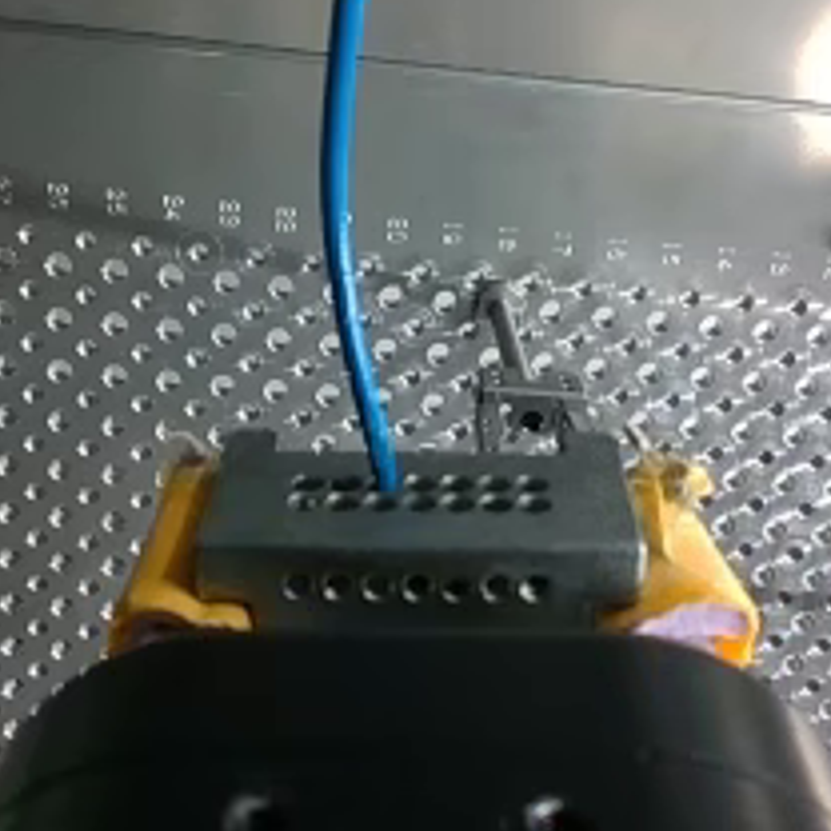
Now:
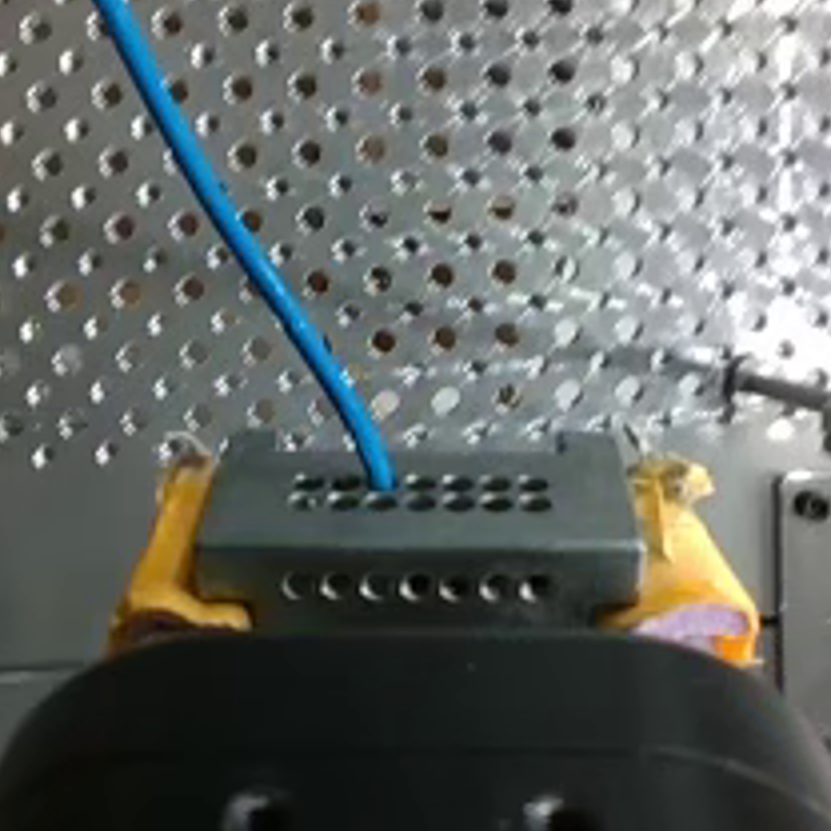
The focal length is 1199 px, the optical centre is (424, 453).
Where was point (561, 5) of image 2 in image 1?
out of view
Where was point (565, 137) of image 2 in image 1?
out of view
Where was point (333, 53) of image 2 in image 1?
out of view
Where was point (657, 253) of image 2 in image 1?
out of view
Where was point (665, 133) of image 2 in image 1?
out of view
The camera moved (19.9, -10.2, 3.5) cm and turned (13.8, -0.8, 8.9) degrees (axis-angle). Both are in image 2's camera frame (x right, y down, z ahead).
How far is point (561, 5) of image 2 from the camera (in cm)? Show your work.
Match in image 1: out of view, so can't triangulate
Depth ≈ 39.4 cm
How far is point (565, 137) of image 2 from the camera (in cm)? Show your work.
Match in image 1: out of view, so can't triangulate
Depth ≈ 40.0 cm
